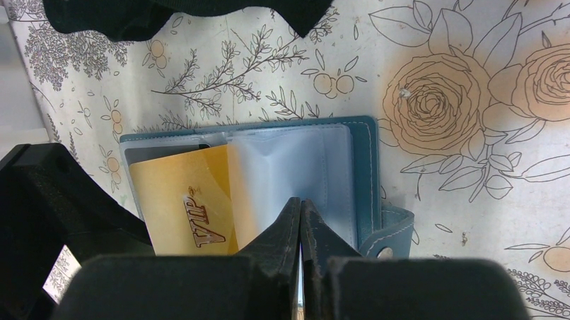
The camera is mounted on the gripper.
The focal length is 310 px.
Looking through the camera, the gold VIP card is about 152 millimeters away.
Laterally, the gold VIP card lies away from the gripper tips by 60 millimeters to the left.
